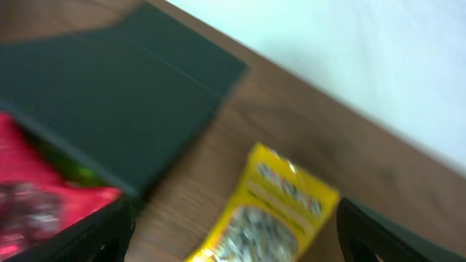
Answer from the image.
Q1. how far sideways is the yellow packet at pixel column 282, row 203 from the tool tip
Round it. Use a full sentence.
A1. The horizontal offset in the image from the tool tip to the yellow packet at pixel column 282, row 203 is 6 cm to the right.

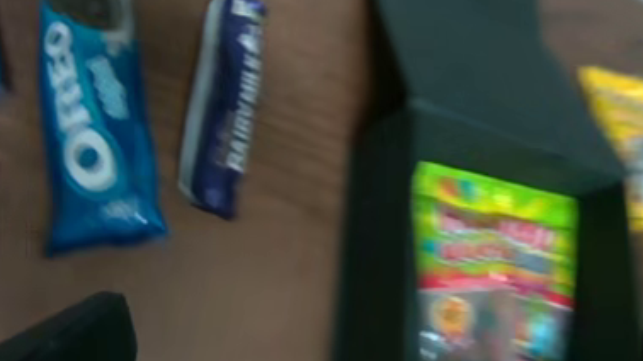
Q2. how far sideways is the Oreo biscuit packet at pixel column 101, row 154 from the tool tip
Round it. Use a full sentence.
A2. The horizontal offset in the image from the tool tip to the Oreo biscuit packet at pixel column 101, row 154 is 13 cm to the left.

